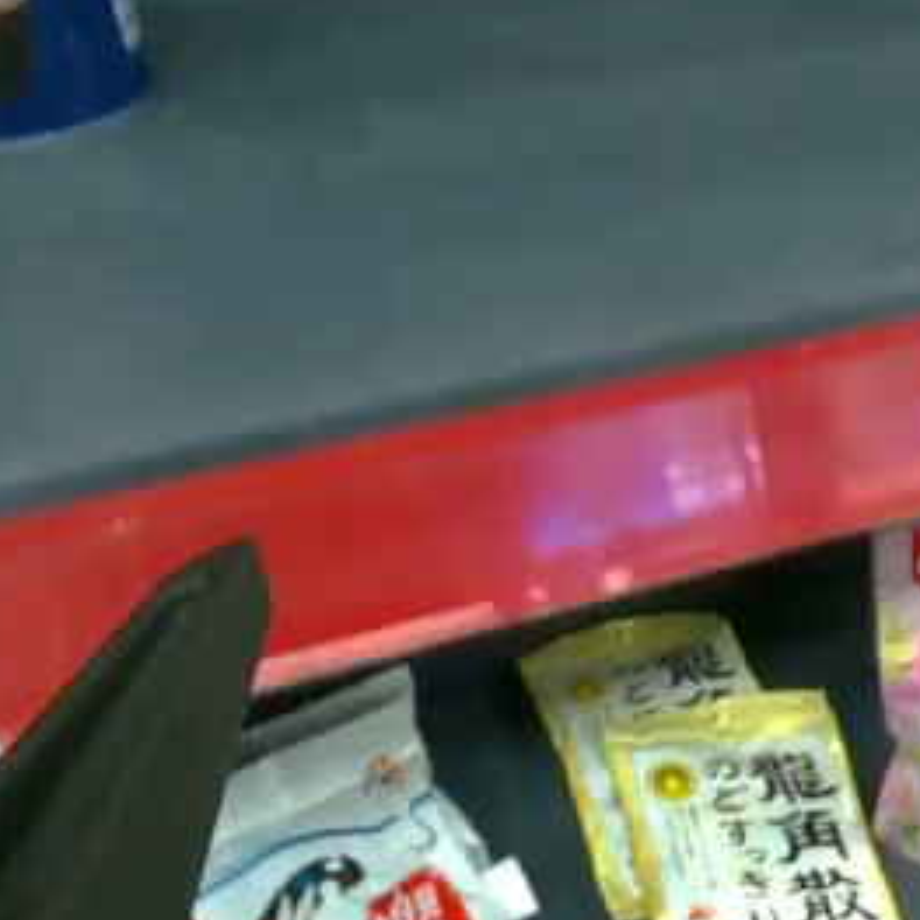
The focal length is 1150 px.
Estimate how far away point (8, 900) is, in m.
0.083
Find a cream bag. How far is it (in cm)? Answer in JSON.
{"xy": [781, 872], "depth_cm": 57.9}
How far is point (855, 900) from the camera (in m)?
0.575
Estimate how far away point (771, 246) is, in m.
0.248
